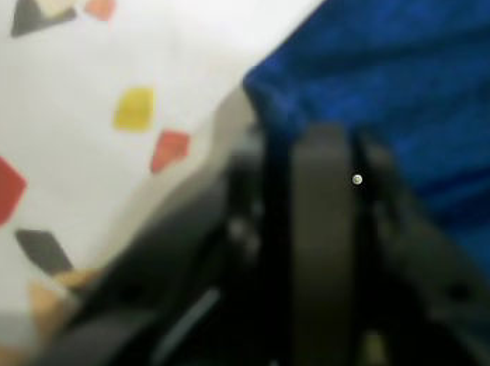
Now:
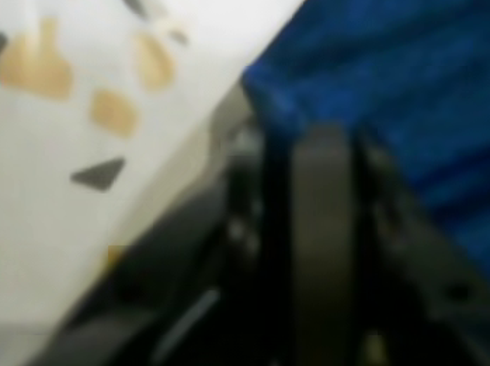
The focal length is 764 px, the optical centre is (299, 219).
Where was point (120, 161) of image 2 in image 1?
out of view
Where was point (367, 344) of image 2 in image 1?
on the gripper
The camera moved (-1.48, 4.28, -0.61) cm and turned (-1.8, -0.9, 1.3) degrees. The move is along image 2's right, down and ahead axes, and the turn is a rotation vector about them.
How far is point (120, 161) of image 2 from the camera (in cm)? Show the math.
Same point in image 1: out of view, so can't triangulate
Depth ≈ 13.9 cm
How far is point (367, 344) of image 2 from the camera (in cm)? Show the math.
Same point in image 1: it moves with the camera, so can't triangulate
Depth ≈ 10.3 cm
